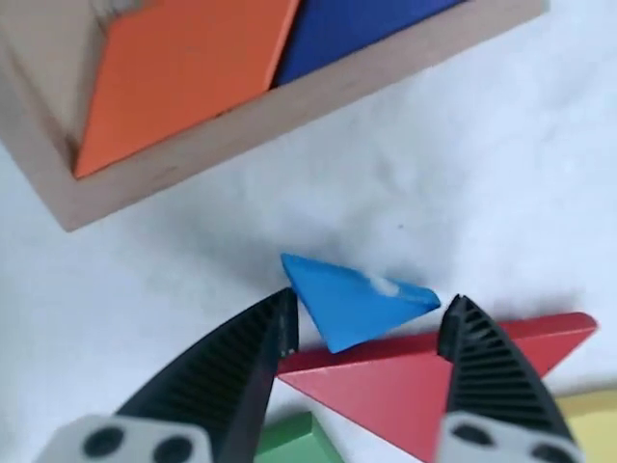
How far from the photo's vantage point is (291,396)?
0.141 m

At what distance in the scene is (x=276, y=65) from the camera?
0.095 meters

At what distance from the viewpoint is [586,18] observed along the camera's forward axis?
0.343ft

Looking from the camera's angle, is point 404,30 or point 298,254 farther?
point 298,254

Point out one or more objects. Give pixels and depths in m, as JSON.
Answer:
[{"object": "red triangle", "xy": [424, 381], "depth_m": 0.133}, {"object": "light blue triangle", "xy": [352, 299], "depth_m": 0.117}]

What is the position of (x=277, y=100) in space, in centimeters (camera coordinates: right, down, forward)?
(-0.9, -3.0, 9.8)

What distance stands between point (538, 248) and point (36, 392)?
0.516 feet

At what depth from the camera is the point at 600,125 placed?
0.379ft

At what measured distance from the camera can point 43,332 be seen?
125mm

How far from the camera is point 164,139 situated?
0.325ft

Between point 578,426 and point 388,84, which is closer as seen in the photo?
point 388,84

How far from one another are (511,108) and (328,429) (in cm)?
11.5

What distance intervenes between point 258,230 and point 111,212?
3.7cm

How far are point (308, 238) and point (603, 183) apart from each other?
8.4cm

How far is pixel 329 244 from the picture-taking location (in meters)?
0.122

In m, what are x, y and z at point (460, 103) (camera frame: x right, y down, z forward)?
(0.036, -0.032, 0.110)

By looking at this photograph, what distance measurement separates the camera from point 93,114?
0.096 metres

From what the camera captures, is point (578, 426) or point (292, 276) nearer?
point (292, 276)
